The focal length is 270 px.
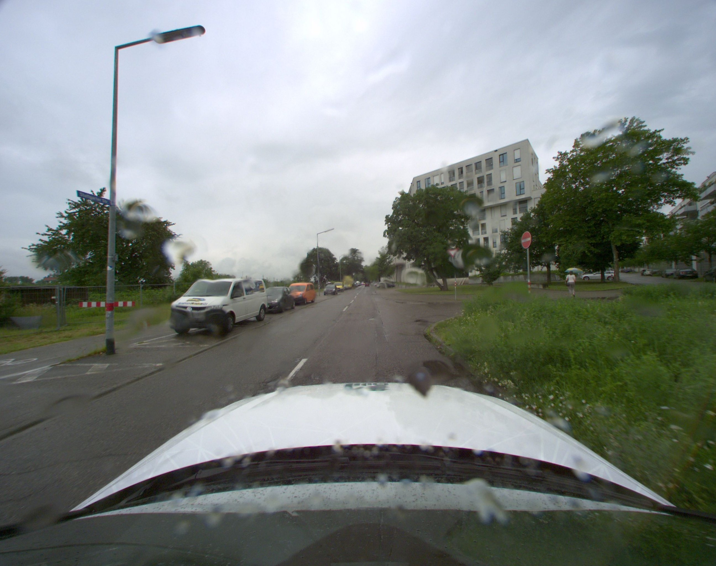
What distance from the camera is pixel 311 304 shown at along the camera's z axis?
2157 cm

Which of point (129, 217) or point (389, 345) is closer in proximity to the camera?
point (389, 345)

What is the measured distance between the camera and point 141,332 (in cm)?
989

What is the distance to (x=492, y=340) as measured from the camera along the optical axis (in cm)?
348

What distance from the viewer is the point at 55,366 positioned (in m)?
5.71

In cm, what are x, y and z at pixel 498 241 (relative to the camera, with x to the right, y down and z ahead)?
(2695, -781, 5339)

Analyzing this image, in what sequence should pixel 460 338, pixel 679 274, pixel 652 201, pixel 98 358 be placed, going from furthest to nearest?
pixel 679 274
pixel 652 201
pixel 98 358
pixel 460 338

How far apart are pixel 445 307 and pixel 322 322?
754 centimetres

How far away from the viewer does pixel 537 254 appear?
33526mm

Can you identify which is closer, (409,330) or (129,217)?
(409,330)

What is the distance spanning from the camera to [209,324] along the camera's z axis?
8.99 m

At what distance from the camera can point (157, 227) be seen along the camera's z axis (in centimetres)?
3079

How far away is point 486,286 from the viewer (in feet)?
109

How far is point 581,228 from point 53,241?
57.2 m

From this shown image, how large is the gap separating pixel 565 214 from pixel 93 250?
160 feet

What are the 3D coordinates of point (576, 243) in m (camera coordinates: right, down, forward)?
(22.36, -3.91, 28.01)

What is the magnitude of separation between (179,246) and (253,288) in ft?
94.9

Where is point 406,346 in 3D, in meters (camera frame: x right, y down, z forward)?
(1.08, 1.57, 6.60)

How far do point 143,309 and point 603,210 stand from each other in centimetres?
4188

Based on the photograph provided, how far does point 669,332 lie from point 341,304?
17354mm

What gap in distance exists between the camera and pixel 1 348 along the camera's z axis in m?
7.21

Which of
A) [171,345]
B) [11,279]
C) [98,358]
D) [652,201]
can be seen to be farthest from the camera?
[652,201]

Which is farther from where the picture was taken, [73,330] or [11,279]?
[11,279]
